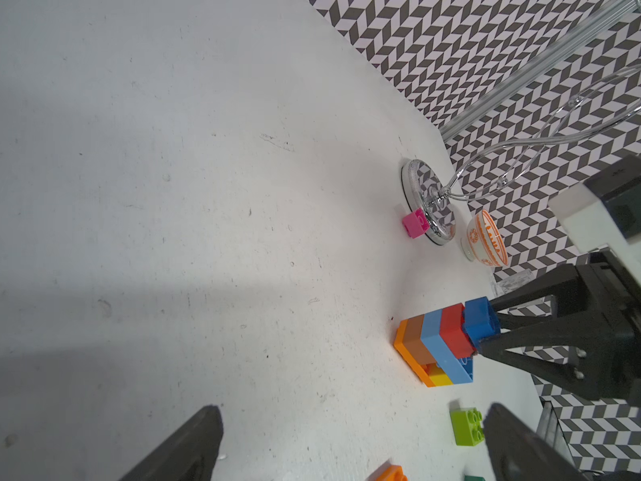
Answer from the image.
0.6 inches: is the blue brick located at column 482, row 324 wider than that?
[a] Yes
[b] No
a
